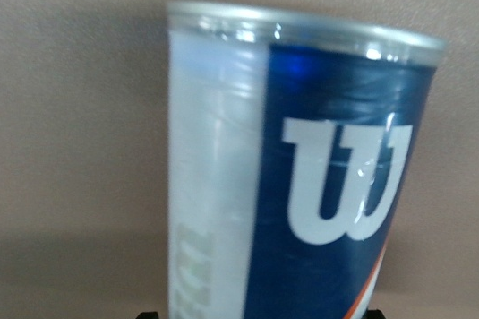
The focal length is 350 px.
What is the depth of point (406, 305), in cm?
17.0
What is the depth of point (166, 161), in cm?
14.7
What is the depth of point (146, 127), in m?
0.141
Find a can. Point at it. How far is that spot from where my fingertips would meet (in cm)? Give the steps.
Where the fingertips would meet: pixel (262, 316), depth ≈ 16.4 cm
Can: pixel (295, 107), depth ≈ 9.3 cm
Forward = object depth - fingertip depth = 9.3 - 16.4 = -7.1 cm
Right of the fingertips ≈ 1.4 cm
Down from the fingertips ≈ -8.2 cm
Total distance = sqrt(forward^2 + right^2 + down^2) = sqrt((-7.1)^2 + 1.4^2 + (-8.2)^2) = 10.9 cm
